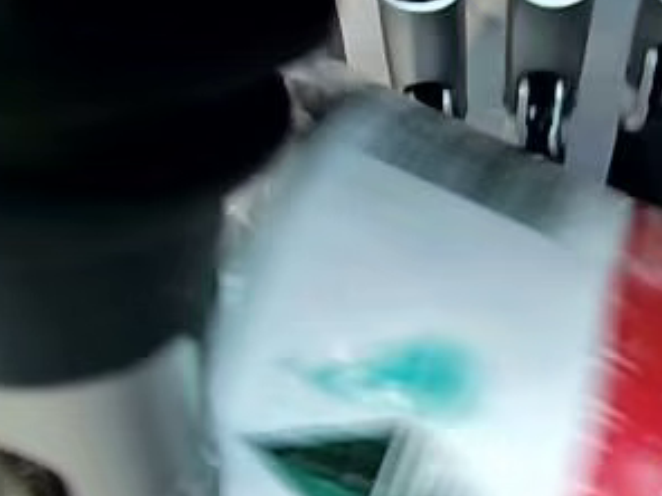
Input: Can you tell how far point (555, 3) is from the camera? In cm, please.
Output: 11.3 centimetres.
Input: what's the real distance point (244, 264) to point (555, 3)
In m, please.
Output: 0.065 metres.
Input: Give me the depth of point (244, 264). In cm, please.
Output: 9.8 centimetres.
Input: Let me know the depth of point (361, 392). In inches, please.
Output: 3.7 inches.
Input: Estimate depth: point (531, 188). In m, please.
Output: 0.105 metres.
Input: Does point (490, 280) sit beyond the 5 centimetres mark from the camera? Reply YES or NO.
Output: YES.
